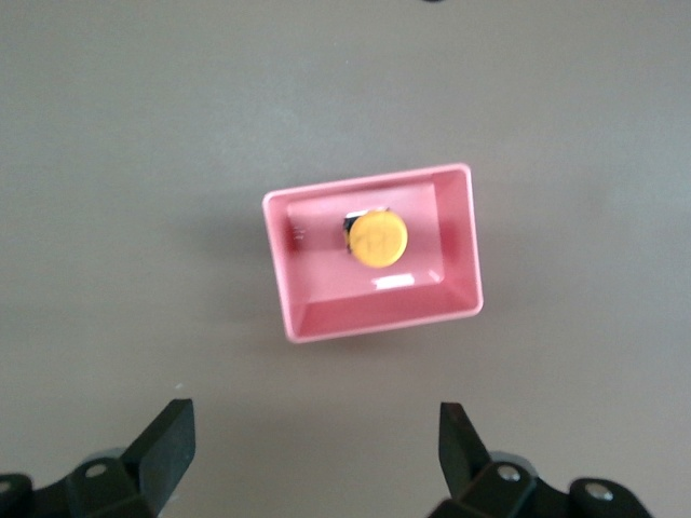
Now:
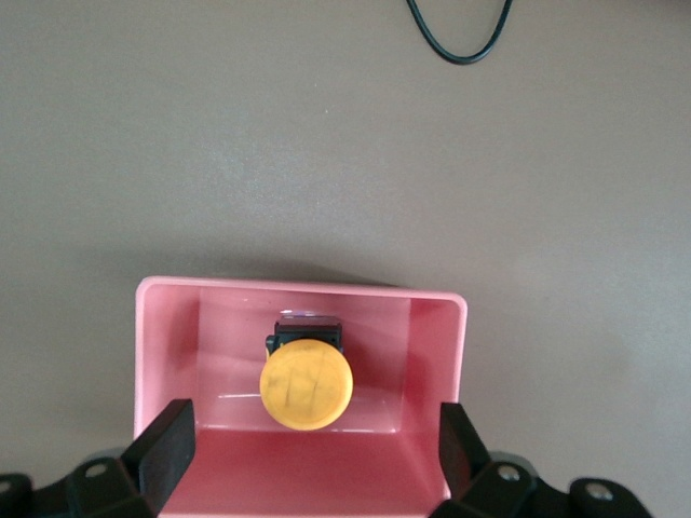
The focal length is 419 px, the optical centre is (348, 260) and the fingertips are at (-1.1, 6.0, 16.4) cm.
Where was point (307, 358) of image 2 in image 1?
[375, 220]
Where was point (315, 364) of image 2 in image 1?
[381, 222]
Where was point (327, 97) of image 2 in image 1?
[345, 51]
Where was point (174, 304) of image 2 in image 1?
[284, 211]
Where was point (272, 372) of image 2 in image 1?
[356, 233]
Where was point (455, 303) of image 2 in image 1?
[461, 171]
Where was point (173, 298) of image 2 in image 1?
[283, 206]
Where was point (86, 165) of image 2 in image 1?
[190, 139]
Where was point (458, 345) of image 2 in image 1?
[469, 200]
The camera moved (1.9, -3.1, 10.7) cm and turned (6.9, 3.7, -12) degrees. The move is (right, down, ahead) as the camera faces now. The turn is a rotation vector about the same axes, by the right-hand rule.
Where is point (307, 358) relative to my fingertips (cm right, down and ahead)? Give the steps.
In image 1: (375, 220)
Lens distortion: small
Without the rotation = (375, 220) rotated by (-6.9, -3.7, 12) degrees = (350, 274)
Disparity in y = 274 − 358 = -84 px
Pixels from centre = 274 − 260 = 14 px
Depth = (focal length × move down − pixels from centre × move ahead) / disparity = (419 × (-3.1) − 14 × 10.7) / (-84) = (-1298.9 − 149.8) / (-84) = -1448.7 / (-84) = 17.2 cm
Right of the camera = (x − centre x) × depth / focal length = (307 − 348) × 17.2 / 419 = -1.7 cm
Down from the camera = (y − centre y) × depth / focal length = (358 − 260) × 17.2 / 419 = 4.0 cm
From the fingertips = (right, down, depth) − fingertips = (-1.7, 4.0, 17.2) − (-1.1, 6.0, 16.4) = (-0.6, -2.0, 0.8) cm
Would closing now pinch that exact spot? maybe
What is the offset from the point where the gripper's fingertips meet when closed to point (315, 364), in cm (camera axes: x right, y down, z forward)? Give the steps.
In image 1: (381, 222)
Lens distortion: small
Without the rotation = (381, 222) rotated by (-6.9, -3.7, 12) degrees = (356, 277)
Disparity in y = 277 − 364 = -87 px
Pixels from centre = 277 − 260 = 17 px
Depth = (focal length × move down − pixels from centre × move ahead) / disparity = (419 × (-3.1) − 17 × 10.7) / (-87) = (-1298.9 − 181.9) / (-87) = -1480.8 / (-87) = 17.0 cm
Right of the camera = (x − centre x) × depth / focal length = (315 − 348) × 17.0 / 419 = -1.3 cm
Down from the camera = (y − centre y) × depth / focal length = (364 − 260) × 17.0 / 419 = 4.2 cm
From the fingertips = (right, down, depth) − fingertips = (-1.3, 4.2, 17.0) − (-1.1, 6.0, 16.4) = (-0.2, -1.8, 0.6) cm
Would closing now pinch that exact spot? maybe
